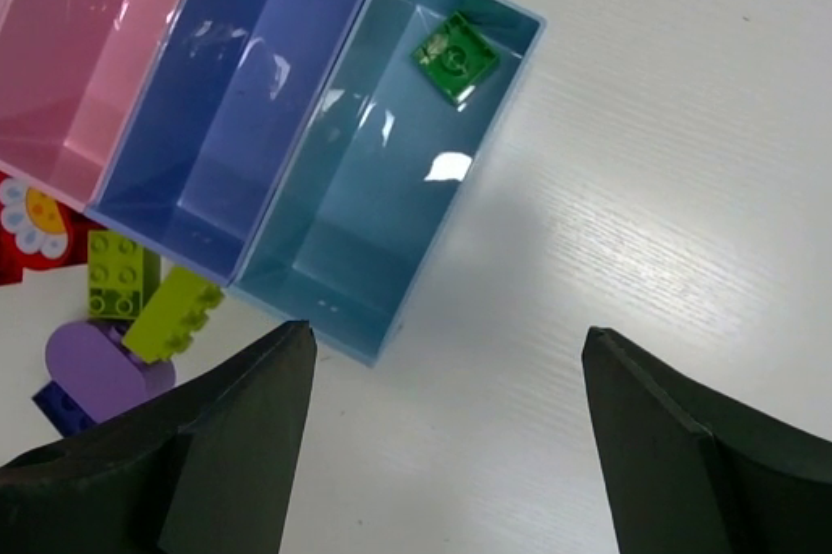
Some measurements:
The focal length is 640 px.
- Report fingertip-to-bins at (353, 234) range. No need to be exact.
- 8 inches
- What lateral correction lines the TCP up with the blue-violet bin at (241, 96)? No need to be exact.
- 4 inches left
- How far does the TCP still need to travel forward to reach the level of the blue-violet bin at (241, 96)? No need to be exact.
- 8 inches
